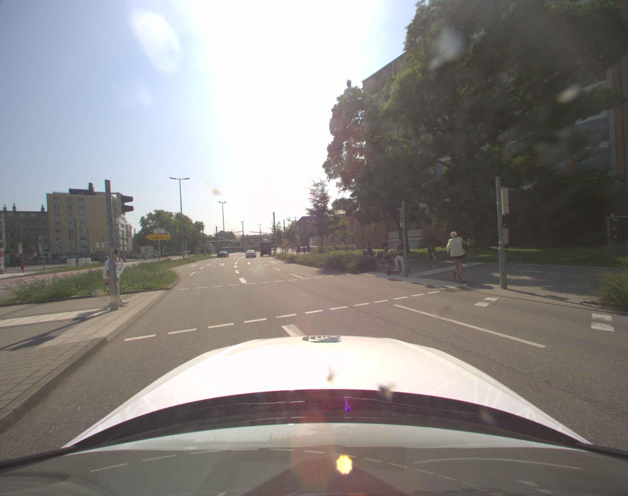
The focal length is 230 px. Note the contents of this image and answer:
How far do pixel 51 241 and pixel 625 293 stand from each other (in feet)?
390

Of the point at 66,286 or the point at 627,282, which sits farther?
the point at 66,286

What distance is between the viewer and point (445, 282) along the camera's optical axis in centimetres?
900

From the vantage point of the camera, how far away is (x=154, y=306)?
22.3 ft

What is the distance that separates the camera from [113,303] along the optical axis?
6995 millimetres

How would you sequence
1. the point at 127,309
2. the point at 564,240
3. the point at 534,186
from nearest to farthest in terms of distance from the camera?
the point at 127,309, the point at 534,186, the point at 564,240

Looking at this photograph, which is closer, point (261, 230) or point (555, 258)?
point (555, 258)

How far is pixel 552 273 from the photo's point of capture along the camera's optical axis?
891 centimetres

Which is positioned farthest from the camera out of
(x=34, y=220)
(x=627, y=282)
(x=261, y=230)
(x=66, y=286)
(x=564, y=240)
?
(x=34, y=220)

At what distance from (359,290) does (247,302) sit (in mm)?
3802

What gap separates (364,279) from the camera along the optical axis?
10.9 metres

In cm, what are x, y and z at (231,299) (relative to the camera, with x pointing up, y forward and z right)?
(-167, 752, -276)

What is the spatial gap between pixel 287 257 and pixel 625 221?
29.4 m

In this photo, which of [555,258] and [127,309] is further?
[555,258]

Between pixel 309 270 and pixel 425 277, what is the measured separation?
8.17 meters

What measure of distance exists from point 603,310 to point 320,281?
27.8ft

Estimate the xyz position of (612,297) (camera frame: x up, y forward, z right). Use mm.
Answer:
(-1053, 4945, 6194)

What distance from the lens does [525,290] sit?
6.98 m

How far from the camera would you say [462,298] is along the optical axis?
21.5ft

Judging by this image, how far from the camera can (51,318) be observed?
5.89 metres

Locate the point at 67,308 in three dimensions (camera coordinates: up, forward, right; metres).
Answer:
(-1.82, 7.01, -7.50)

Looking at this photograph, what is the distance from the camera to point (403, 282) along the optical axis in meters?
9.82

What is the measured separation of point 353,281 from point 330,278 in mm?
1595
